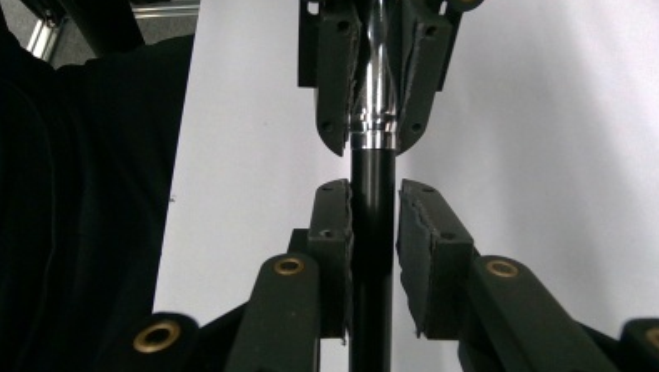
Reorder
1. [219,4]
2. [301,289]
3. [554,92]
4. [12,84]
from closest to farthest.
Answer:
1. [301,289]
2. [554,92]
3. [219,4]
4. [12,84]

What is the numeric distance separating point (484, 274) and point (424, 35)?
0.049 meters

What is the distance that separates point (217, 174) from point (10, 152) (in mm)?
157

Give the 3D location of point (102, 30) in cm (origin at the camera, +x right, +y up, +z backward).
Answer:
(-21.2, 14.5, -33.9)

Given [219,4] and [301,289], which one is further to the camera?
[219,4]

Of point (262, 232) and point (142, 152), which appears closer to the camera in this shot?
point (262, 232)

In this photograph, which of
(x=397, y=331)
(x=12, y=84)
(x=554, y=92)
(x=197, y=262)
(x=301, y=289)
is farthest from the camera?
(x=12, y=84)

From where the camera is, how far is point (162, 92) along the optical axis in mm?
304

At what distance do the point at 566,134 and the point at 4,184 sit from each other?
0.315m

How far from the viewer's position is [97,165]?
0.267m

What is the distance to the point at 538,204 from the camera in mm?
160

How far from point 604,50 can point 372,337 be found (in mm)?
205

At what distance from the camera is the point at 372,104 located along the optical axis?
0.275ft

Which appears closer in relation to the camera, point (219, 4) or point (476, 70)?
point (476, 70)

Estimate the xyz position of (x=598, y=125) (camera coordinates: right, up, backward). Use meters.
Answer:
(0.132, 0.030, -0.174)

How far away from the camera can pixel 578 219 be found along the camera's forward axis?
15.7 centimetres

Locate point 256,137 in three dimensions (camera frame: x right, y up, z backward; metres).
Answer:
(-0.037, 0.024, -0.183)

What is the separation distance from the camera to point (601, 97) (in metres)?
0.180

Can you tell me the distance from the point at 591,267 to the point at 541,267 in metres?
0.021

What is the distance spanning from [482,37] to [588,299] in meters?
0.142

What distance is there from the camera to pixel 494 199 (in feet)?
0.533

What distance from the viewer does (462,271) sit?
6.9 cm

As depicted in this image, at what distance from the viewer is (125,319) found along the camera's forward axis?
0.241m
